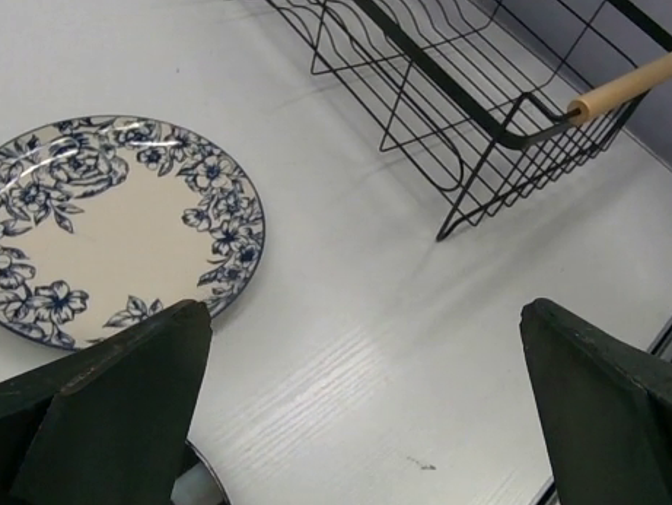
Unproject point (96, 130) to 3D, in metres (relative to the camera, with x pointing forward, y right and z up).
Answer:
(0.490, -0.197, 0.101)

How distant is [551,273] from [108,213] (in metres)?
0.401

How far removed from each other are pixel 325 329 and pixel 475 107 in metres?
0.206

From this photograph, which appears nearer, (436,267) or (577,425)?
(577,425)

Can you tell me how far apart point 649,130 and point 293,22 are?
50.0 centimetres

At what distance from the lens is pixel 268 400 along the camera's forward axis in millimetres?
412

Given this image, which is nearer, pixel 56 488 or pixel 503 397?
pixel 56 488

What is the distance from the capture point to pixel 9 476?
7.7cm

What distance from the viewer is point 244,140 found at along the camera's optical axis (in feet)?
1.787

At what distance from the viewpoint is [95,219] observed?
45.4 centimetres

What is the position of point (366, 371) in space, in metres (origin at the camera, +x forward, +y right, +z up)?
(0.441, 0.024, -0.092)

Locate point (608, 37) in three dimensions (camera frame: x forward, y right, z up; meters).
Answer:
(0.733, 0.368, 0.291)

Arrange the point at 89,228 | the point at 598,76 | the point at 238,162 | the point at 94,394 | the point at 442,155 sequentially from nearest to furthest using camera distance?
the point at 94,394 < the point at 89,228 < the point at 238,162 < the point at 442,155 < the point at 598,76

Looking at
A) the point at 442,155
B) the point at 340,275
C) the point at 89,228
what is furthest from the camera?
the point at 442,155

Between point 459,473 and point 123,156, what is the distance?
1.213ft

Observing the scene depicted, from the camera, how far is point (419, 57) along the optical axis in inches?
17.45

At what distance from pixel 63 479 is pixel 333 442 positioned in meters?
0.334

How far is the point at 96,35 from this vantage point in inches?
22.74

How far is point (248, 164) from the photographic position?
0.529 meters

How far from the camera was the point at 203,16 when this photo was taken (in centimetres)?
63.4

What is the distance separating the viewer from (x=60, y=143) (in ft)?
1.564

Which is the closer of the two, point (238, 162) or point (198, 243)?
point (198, 243)

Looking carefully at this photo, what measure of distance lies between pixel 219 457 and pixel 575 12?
2.180ft
